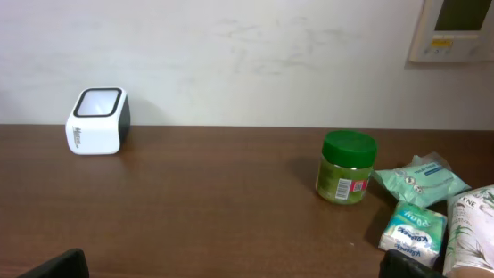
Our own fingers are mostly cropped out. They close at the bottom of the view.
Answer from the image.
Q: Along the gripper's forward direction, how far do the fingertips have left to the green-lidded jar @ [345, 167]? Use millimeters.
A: 253 millimeters.
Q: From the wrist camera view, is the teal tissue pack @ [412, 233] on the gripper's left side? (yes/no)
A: No.
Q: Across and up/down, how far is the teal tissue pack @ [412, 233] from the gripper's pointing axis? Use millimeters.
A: Right: 194 millimeters, down: 128 millimeters.
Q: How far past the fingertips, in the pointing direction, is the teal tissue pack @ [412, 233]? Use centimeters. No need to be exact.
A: 18 centimeters.
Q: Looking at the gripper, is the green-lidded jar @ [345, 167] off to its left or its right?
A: Right.
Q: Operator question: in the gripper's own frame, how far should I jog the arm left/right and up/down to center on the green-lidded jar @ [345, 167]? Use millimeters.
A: Right: 142 millimeters, down: 88 millimeters.
